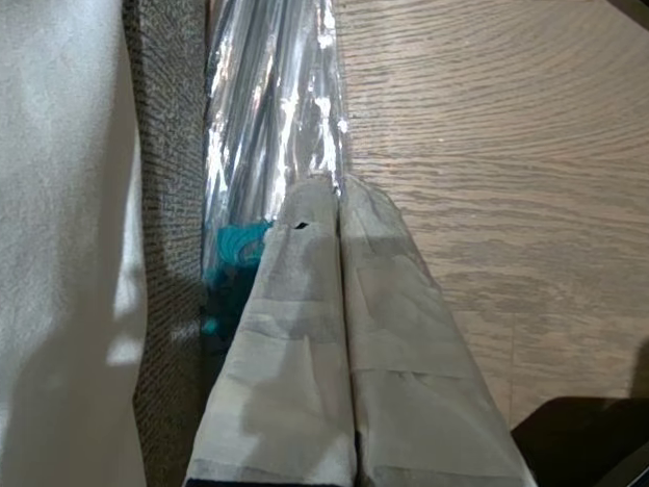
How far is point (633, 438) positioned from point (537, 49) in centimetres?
34.2

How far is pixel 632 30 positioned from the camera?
0.58 meters

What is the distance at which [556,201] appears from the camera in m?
0.58

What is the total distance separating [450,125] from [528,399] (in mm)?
242

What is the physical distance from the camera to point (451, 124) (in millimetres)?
575

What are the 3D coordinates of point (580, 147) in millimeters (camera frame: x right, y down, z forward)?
(212, -81, 581)

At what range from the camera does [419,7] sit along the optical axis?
567 mm

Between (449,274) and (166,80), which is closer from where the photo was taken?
(166,80)

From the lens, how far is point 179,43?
33.5 centimetres

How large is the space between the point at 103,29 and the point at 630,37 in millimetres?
509

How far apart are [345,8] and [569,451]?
42.3 centimetres

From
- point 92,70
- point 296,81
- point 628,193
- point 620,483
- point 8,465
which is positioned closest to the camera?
point 8,465

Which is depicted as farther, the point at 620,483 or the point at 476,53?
the point at 476,53

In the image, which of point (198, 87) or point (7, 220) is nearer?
point (7, 220)

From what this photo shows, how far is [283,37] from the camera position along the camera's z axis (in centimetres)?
52.4

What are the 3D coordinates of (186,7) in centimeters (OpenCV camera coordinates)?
(-7.5, -12.7, 35.6)

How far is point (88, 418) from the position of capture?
0.17 meters

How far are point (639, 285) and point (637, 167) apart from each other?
0.327 feet

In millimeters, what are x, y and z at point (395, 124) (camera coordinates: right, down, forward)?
(58, -100, 572)

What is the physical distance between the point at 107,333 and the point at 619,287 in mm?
507

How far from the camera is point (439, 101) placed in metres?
0.57

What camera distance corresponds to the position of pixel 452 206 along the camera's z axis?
57.9 centimetres

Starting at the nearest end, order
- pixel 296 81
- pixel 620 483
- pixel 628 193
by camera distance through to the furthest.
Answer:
1. pixel 620 483
2. pixel 296 81
3. pixel 628 193
